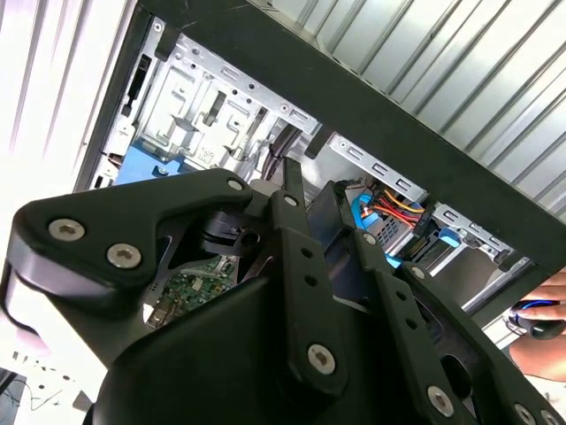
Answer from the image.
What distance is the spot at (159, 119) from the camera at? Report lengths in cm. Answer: 24.8 centimeters.
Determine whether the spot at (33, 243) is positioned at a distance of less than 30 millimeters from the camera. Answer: No.
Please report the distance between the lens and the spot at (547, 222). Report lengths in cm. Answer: 25.6 centimeters.
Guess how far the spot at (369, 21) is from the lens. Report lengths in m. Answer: 0.353 meters.
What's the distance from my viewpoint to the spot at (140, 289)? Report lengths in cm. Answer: 6.7 centimeters.
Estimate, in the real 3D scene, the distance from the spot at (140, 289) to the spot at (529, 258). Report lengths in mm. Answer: 302 millimeters.
